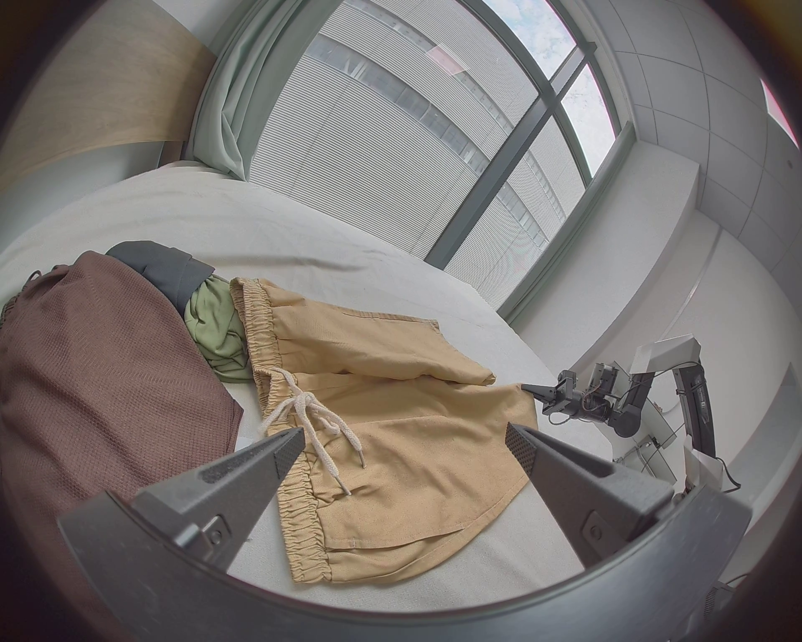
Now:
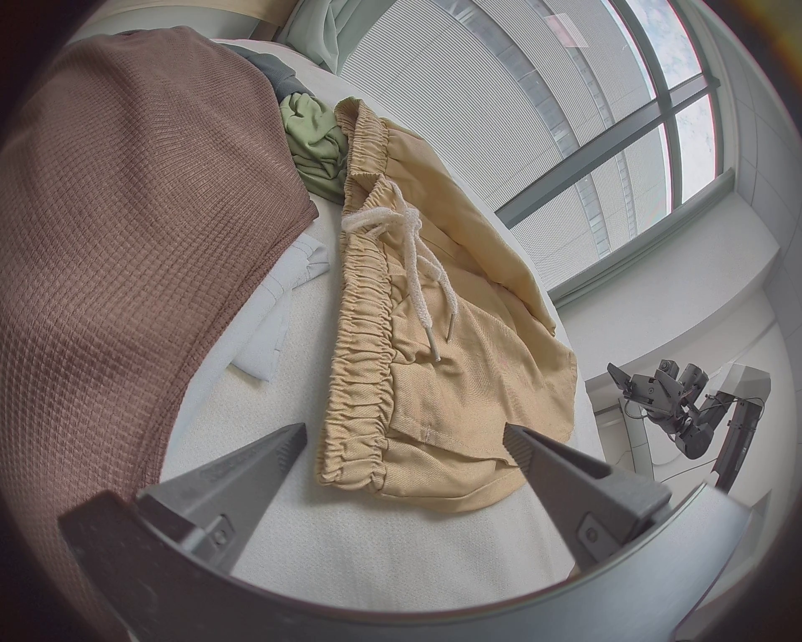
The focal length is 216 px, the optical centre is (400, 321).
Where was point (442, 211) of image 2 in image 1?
[333, 363]
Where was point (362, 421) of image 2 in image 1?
[307, 548]
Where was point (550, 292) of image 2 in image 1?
[501, 309]
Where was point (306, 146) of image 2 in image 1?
[216, 352]
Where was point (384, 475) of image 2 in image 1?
[330, 572]
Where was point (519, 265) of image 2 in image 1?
[420, 365]
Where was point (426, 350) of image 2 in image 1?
[339, 491]
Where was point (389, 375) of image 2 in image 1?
[316, 518]
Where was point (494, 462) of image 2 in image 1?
[421, 541]
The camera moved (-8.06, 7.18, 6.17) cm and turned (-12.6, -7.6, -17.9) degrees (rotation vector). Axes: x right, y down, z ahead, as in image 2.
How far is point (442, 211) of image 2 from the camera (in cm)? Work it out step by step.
Same point in image 1: (333, 363)
Lens distortion: too large to triangulate
Depth ≈ 17.5 cm
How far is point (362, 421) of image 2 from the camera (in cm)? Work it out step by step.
Same point in image 1: (307, 548)
Lens distortion: too large to triangulate
Depth ≈ 8.4 cm
